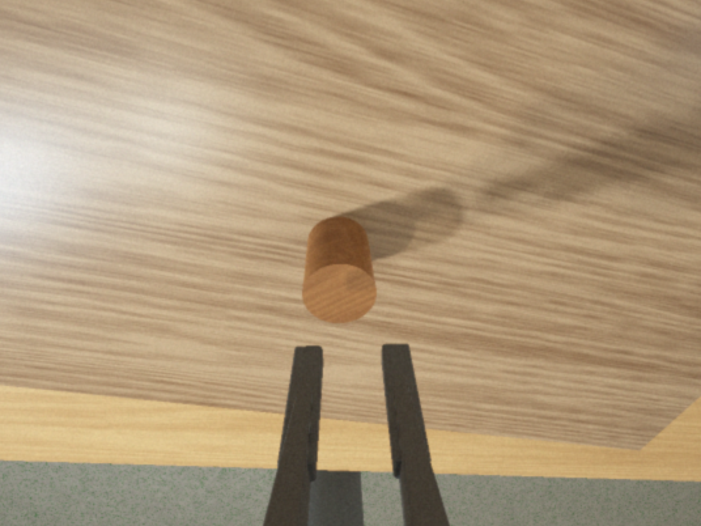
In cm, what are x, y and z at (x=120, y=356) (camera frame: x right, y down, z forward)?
(-13.9, 5.7, 23.3)

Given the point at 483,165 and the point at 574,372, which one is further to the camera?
the point at 574,372

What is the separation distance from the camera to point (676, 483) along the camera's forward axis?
2.01 meters

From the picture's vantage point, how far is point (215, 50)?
0.15 m

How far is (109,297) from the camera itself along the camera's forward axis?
0.684 feet

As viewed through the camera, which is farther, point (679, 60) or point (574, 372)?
point (574, 372)

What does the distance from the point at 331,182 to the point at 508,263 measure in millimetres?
108

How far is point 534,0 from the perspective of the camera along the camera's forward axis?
14.2 cm

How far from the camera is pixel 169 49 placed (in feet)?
0.48

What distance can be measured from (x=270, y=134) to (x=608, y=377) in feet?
0.91

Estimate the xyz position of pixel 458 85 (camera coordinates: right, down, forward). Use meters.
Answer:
(0.045, -0.074, 0.157)

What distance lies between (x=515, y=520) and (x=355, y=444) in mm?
2475

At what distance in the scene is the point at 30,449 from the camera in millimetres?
283

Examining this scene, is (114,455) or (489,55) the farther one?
(114,455)

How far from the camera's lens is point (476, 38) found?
0.486ft

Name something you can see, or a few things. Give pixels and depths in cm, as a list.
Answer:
- cylinder [338, 271]: 15.3 cm

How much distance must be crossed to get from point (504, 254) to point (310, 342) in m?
0.12

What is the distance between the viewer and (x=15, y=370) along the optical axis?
0.23 metres
